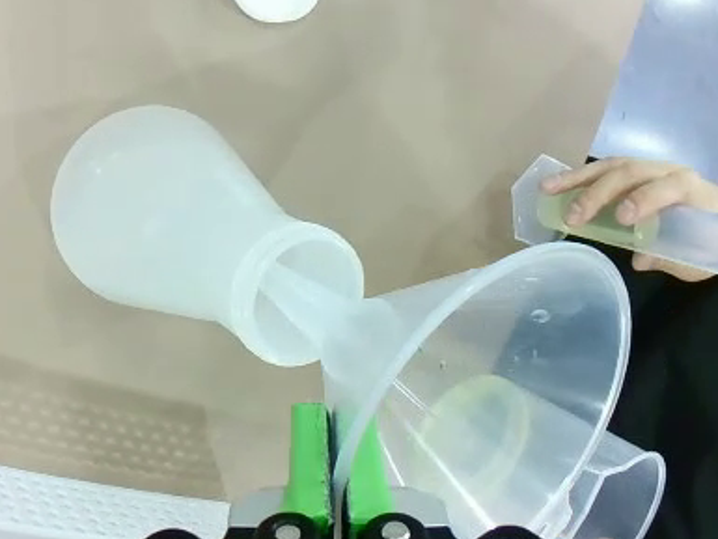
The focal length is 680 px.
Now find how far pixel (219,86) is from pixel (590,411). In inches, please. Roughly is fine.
The distance is about 10in.
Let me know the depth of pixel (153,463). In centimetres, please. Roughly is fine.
Pixel (153,463) sits about 39cm away.
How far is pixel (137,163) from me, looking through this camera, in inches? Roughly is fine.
11in.
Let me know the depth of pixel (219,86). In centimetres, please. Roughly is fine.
The camera is 35cm from pixel (219,86).
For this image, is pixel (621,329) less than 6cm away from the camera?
no
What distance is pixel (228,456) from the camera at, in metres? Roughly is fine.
0.42m from the camera.
